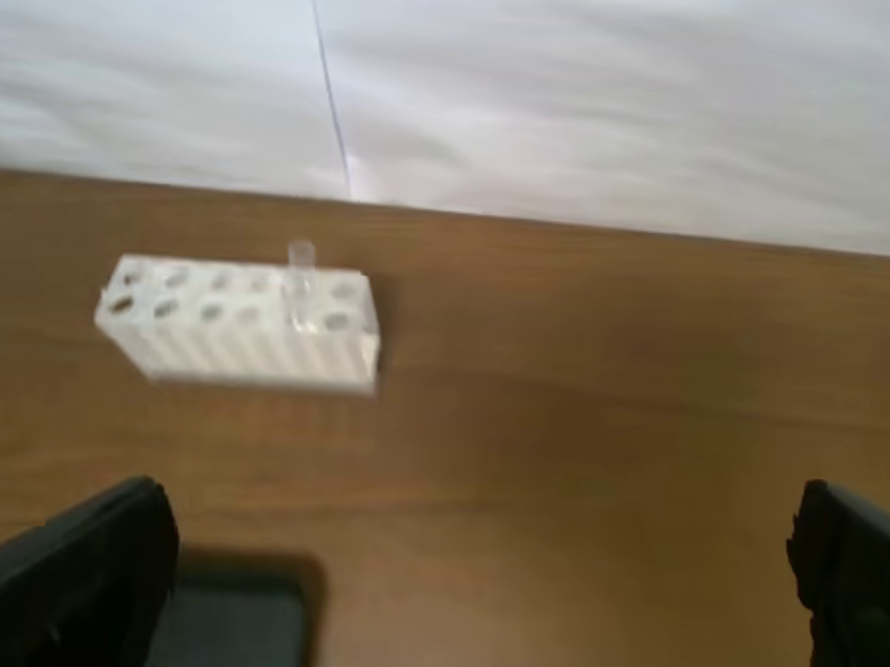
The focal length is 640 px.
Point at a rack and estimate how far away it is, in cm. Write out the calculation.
Position in the image: (239, 319)
Edges: (97, 299), (376, 321)
Size in the image = √((376 - 97)² + (321 - 299)²) = 280 px
Real size ≈ 19.1 cm
Distance = focal length × real size / size in the image = 640 × 19.1 / 280 = 43.7 cm
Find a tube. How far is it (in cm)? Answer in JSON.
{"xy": [302, 278], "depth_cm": 44.3}
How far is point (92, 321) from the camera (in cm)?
52.3
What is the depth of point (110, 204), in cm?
58.8
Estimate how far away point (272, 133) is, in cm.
53.7
